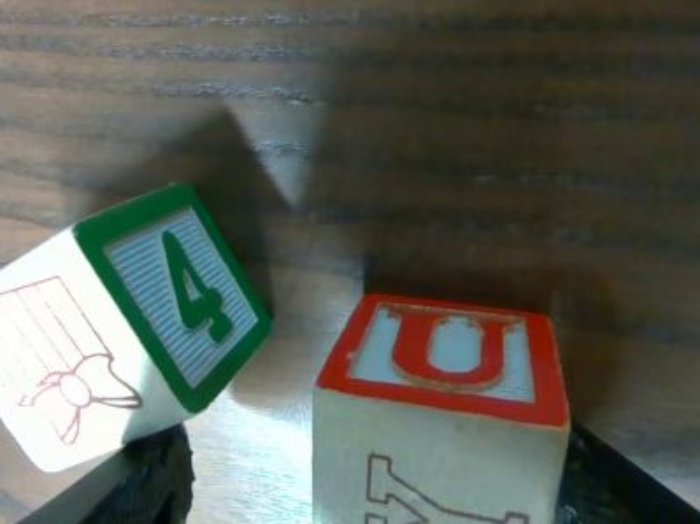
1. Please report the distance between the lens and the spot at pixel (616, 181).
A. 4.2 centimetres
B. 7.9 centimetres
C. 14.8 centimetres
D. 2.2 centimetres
B.
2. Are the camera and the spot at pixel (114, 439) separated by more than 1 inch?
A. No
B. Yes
B.
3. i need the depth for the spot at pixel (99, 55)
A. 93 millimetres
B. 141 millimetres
A.
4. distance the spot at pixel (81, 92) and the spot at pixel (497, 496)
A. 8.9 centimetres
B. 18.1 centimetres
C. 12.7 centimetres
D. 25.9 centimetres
A.
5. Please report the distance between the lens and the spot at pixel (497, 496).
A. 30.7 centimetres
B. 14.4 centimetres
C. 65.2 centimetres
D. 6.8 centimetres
D.
